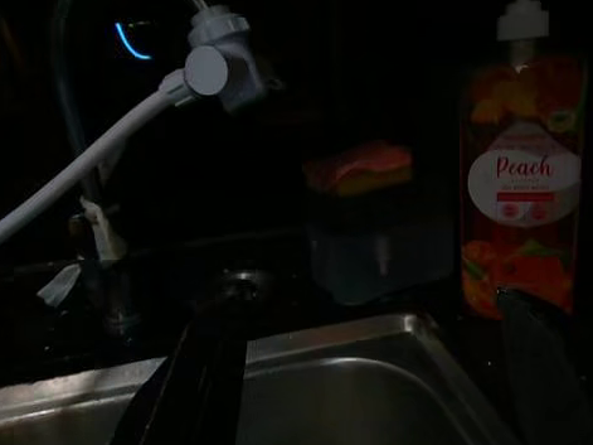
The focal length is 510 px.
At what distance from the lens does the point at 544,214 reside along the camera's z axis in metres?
0.370

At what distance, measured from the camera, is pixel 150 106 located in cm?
33.1

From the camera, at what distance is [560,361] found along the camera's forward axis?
76 millimetres

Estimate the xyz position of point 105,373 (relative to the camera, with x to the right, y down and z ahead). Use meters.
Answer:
(-0.170, 0.134, 0.464)

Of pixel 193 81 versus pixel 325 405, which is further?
pixel 325 405

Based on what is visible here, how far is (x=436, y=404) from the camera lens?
0.391 metres

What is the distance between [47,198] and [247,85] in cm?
15.1

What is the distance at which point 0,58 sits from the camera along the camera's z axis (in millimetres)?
466

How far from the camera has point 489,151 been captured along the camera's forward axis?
0.372 metres

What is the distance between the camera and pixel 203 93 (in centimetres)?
31.8

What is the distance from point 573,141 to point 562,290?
117mm

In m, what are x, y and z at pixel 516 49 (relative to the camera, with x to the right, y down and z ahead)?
(0.159, -0.125, 0.360)

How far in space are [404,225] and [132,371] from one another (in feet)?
0.912

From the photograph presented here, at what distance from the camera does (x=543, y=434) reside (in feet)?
0.261

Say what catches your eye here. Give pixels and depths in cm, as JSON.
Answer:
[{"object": "soap bottle", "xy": [526, 190], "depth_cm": 36.9}]

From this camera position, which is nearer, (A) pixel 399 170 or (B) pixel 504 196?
(B) pixel 504 196

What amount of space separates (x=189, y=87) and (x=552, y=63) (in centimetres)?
24.5

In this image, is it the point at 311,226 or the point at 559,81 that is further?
the point at 311,226
